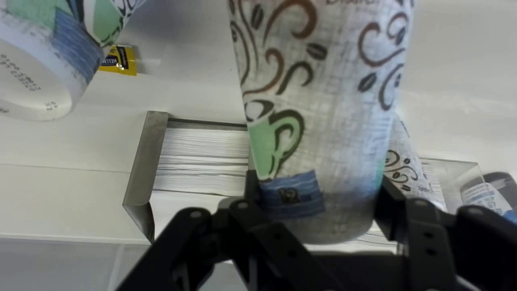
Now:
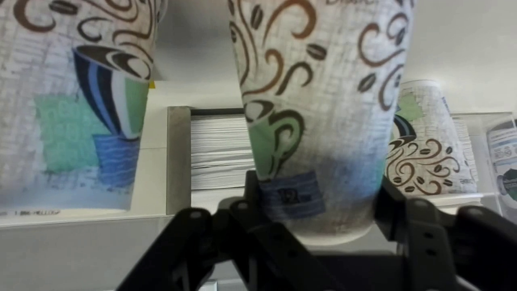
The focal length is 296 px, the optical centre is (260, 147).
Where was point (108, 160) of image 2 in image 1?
[64, 36]
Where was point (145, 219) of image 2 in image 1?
[103, 245]
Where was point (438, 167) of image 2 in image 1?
[397, 174]
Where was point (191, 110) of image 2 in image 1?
[169, 117]
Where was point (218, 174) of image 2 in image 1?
[184, 177]
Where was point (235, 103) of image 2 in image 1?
[211, 115]
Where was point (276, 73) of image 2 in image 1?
moved
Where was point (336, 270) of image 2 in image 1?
on the gripper
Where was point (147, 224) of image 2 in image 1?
[103, 250]
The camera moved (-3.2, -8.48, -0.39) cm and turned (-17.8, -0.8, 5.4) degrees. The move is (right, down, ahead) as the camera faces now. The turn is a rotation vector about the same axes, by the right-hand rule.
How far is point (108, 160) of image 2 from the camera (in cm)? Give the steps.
Match in image 1: (64, 36)
Lens distortion: small
With the camera's turn undone = (64, 36) rotated by (17.8, 0.8, -5.4) degrees = (20, -61)
Shift in y = -61 - 160 = -221 px
Pixels from centre = -61 - 147 = -208 px
Depth = (focal length × move down - pixels from centre × move ahead) / shift = (296 × (-8.48) - (-208) × (-0.39)) / (-221) = (-2510.08 - 81.12) / (-221) = -2591.2 / (-221) = 11.7 cm
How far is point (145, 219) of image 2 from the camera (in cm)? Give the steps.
Match in image 1: (103, 245)
Lens distortion: small
With the camera's turn undone = (103, 245) rotated by (17.8, 0.8, -5.4) degrees = (122, 162)
Shift in y = 162 - 219 = -57 px
Pixels from centre = 162 - 147 = 15 px
Depth = (focal length × move down - pixels from centre × move ahead) / shift = (296 × (-8.48) - 15 × (-0.39)) / (-57) = (-2510.08 - (-5.85)) / (-57) = -2504.23 / (-57) = 43.9 cm
